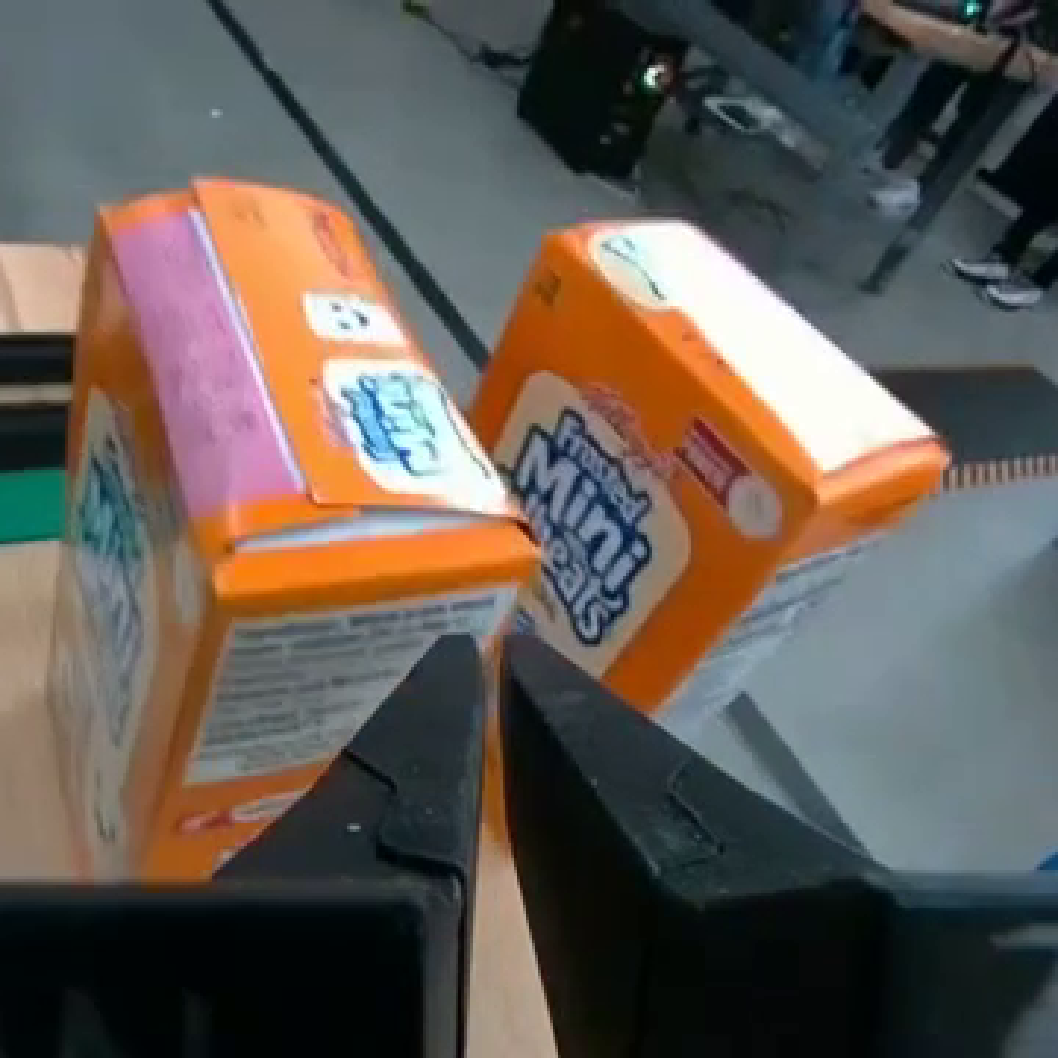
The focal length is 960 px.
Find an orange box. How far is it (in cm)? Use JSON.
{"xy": [706, 451], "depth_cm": 15.6}
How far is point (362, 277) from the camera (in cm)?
13.4
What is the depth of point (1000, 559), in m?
2.323
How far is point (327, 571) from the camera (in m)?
0.101
